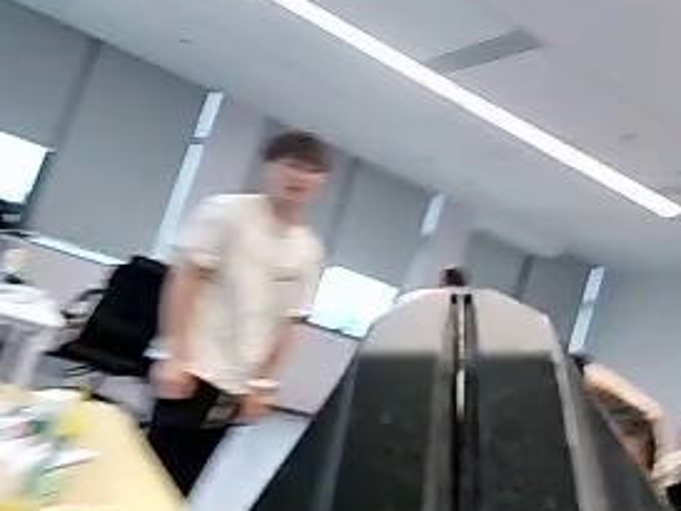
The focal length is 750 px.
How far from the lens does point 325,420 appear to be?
72 mm

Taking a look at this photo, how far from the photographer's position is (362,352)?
7.5 cm

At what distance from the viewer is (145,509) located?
1.258 metres

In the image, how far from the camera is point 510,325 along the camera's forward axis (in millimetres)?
77

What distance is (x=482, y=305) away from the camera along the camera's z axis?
0.264 ft
